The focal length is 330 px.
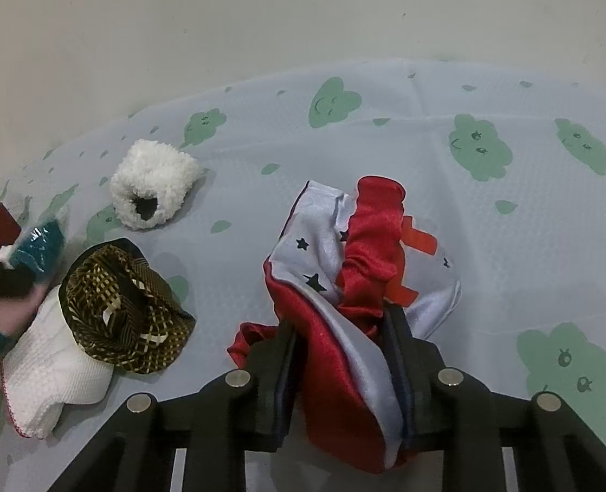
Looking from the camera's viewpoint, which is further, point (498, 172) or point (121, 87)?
point (121, 87)

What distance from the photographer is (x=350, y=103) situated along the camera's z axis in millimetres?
257

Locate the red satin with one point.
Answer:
(345, 312)

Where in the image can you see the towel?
(54, 362)

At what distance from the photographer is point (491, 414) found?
5.9 cm

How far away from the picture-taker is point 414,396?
71 mm

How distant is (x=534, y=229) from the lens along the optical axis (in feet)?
0.46

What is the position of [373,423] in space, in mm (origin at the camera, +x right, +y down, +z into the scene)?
(17, 46, 76)

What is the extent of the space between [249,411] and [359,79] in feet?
0.94

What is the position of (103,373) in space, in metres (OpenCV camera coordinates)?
(-0.100, 0.064, 0.136)

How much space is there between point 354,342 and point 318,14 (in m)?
0.31

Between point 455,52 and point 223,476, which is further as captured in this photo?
point 455,52

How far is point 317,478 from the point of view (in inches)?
3.94

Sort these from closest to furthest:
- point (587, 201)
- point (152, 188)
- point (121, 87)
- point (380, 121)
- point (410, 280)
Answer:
point (410, 280), point (587, 201), point (152, 188), point (380, 121), point (121, 87)

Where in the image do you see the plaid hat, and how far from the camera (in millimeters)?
(122, 301), 136 millimeters

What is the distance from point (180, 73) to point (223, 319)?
0.30 metres

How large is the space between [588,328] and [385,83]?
0.25 m

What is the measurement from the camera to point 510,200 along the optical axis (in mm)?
157

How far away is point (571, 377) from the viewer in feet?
0.30

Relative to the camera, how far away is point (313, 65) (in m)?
0.31
